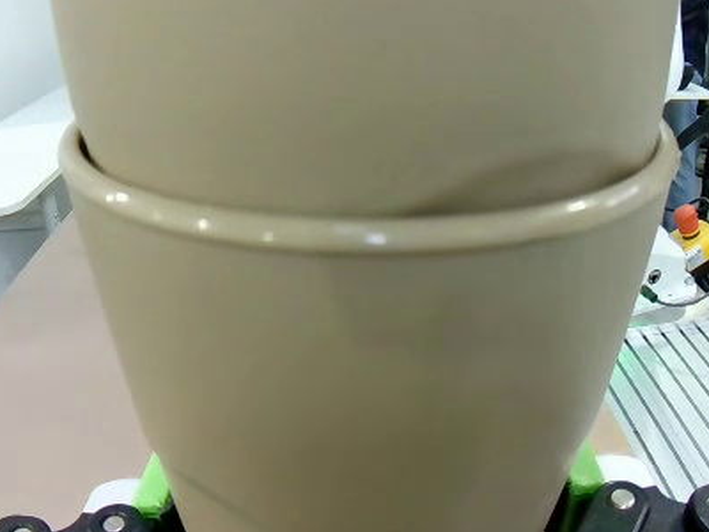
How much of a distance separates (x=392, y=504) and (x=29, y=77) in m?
2.943

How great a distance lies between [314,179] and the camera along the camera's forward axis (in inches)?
2.16

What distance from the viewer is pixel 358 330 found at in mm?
61

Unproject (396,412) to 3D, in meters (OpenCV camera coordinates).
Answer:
(0.005, 0.016, 0.067)

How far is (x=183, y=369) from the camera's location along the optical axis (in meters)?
0.070

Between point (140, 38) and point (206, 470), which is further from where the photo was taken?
point (206, 470)

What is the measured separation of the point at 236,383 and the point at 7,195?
1.141 metres

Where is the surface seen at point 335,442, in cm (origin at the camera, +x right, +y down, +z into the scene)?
(-0.2, 2.0, 7.0)

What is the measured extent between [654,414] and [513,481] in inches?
26.99

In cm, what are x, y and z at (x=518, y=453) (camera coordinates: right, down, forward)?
(2.1, 2.4, 7.7)

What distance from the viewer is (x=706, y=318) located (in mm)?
828

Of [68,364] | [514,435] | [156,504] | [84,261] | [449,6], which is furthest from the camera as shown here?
[84,261]

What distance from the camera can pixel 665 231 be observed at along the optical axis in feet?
2.840

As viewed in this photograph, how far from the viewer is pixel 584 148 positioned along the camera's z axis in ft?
0.186

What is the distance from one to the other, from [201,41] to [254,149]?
0.034 feet

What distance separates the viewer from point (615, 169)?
0.197 feet

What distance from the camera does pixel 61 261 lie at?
0.760 metres

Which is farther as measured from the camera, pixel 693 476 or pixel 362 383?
pixel 693 476

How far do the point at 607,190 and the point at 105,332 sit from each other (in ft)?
2.052

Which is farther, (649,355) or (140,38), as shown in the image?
(649,355)

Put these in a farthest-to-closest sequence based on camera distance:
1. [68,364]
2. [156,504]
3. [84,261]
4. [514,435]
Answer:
[84,261] → [68,364] → [156,504] → [514,435]

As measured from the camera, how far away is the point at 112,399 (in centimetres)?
51.7

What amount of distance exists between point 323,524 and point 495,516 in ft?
0.078
